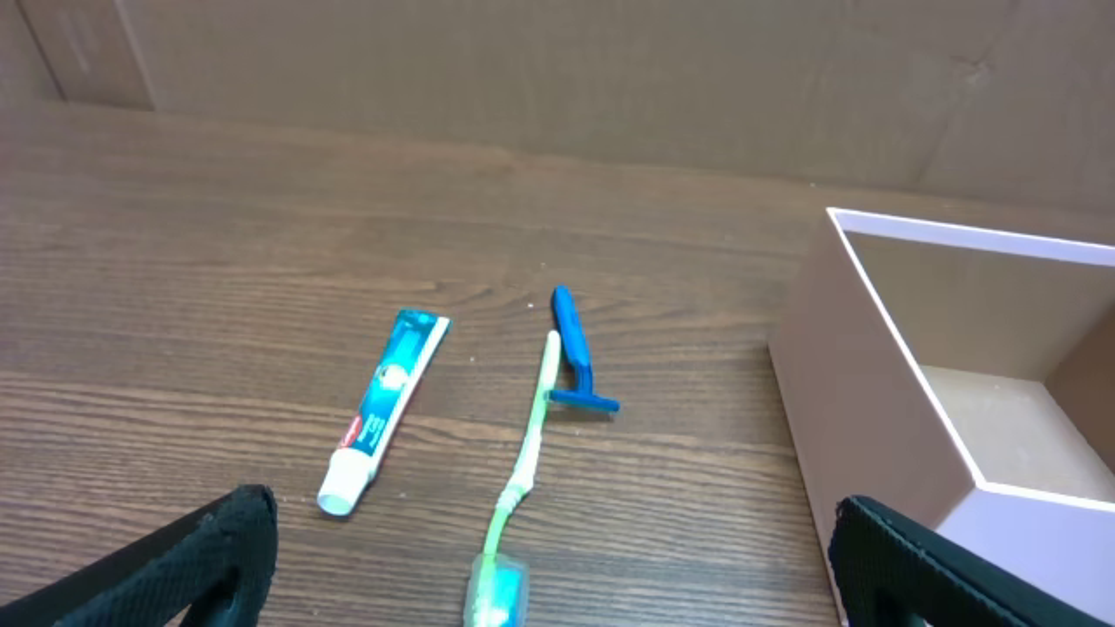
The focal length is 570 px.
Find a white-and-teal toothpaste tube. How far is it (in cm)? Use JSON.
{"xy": [420, 330], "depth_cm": 34.3}
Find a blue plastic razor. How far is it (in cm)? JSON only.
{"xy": [579, 397], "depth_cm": 31.4}
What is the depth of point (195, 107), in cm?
58.6
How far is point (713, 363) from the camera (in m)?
0.36
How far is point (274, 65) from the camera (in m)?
0.56
